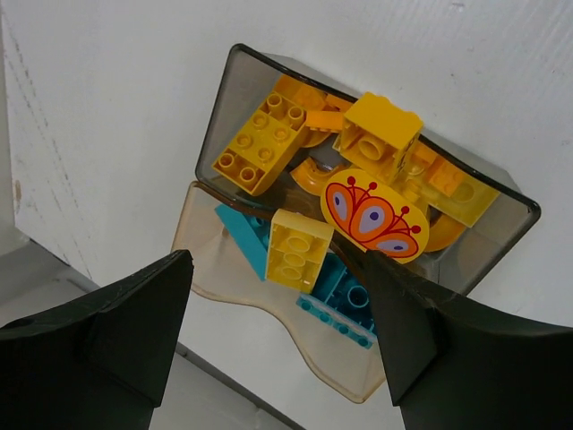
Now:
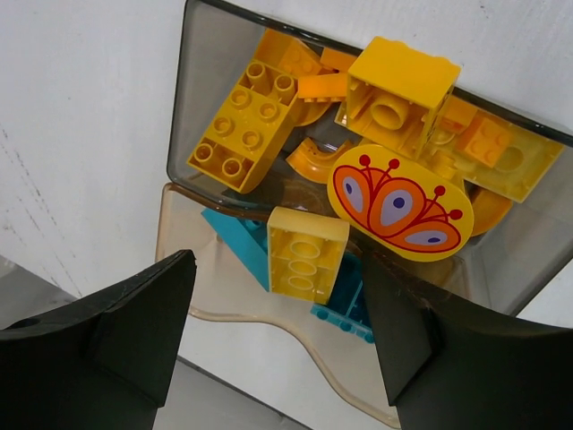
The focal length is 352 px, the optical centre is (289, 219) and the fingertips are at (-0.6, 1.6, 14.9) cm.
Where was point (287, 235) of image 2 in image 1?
[286, 231]
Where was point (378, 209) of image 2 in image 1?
[358, 219]
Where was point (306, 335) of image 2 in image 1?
[290, 320]
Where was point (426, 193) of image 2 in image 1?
[395, 210]
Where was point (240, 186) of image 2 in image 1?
[252, 190]
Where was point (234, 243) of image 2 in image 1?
[238, 236]
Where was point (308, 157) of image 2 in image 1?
[308, 173]
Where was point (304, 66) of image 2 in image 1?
[313, 101]
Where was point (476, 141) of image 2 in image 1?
[438, 176]
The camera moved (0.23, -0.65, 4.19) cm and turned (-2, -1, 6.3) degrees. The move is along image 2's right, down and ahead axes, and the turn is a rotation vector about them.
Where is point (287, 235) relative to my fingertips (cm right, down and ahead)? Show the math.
Match in image 1: (286, 231)
Lens distortion: small
Corrected for the turn = (286, 231) rotated by (2, 1, -6.3) degrees = (293, 219)
Disparity in y = 219 - 235 = -16 px
Pixels from centre = 219 - 219 = 0 px
Depth = (focal length * move down - pixels from centre * move ahead) / disparity = (352 * (-0.65) - 0 * 4.19) / (-16) = (-228.8 - 0) / (-16) = -228.8 / (-16) = 14.3 cm
Right of the camera = (x - centre x) * depth / focal length = (287 - 289) * 14.3 / 352 = -0.1 cm
Down from the camera = (y - centre y) * depth / focal length = (235 - 219) * 14.3 / 352 = 0.7 cm
Offset = (right, down, depth) - fingertips = (-0.1, 0.7, 14.3) - (-0.6, 1.6, 14.9) = (0.5, -0.9, -0.6) cm
Between the fingers? maybe
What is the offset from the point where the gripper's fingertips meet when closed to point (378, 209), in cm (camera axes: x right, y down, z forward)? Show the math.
Match in image 1: (358, 219)
Lens distortion: small
Corrected for the turn = (358, 219) rotated by (2, 1, -6.3) degrees = (363, 199)
Disparity in x = 363 - 378 = -15 px
Pixels from centre = 363 - 289 = 74 px
Depth = (focal length * move right - pixels from centre * move ahead) / disparity = (352 * 0.23 - 74 * 4.19) / (-15) = (80.96 - 310.06) / (-15) = -229.1 / (-15) = 15.3 cm
Right of the camera = (x - centre x) * depth / focal length = (378 - 289) * 15.3 / 352 = 3.9 cm
Down from the camera = (y - centre y) * depth / focal length = (209 - 219) * 15.3 / 352 = -0.4 cm
Offset = (right, down, depth) - fingertips = (3.9, -0.4, 15.3) - (-0.6, 1.6, 14.9) = (4.5, -2.0, 0.4) cm
Between the fingers? no
